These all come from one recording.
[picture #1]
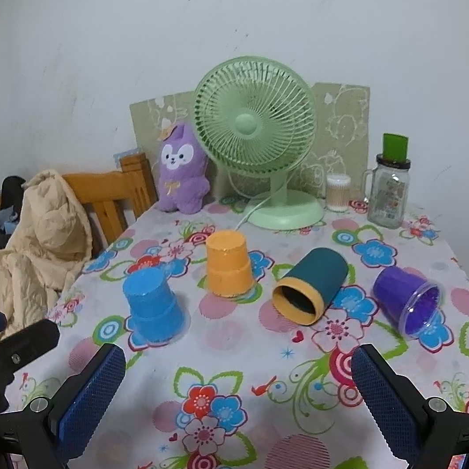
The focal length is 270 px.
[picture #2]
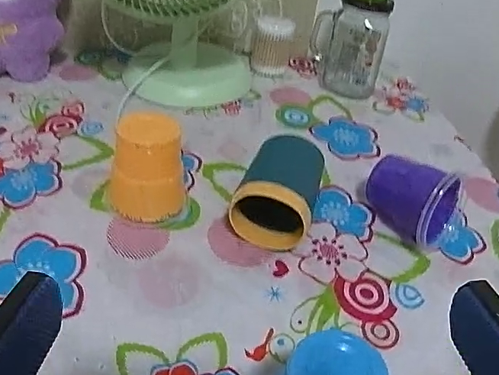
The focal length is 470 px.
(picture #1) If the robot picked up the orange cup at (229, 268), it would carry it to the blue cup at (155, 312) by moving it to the left in the frame.
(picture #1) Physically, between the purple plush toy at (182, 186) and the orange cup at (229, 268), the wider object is the purple plush toy.
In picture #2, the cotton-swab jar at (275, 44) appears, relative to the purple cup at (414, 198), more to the left.
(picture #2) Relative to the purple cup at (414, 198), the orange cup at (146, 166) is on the left in the image.
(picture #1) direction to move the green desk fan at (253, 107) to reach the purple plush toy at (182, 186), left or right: left
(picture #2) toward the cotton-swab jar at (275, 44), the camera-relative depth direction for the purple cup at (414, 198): farther
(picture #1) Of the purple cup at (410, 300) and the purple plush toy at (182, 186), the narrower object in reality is the purple cup.
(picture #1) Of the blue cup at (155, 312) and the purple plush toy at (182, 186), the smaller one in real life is the blue cup.
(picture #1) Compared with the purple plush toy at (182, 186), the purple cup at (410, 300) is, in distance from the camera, closer.
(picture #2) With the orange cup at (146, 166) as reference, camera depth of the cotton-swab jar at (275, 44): farther.
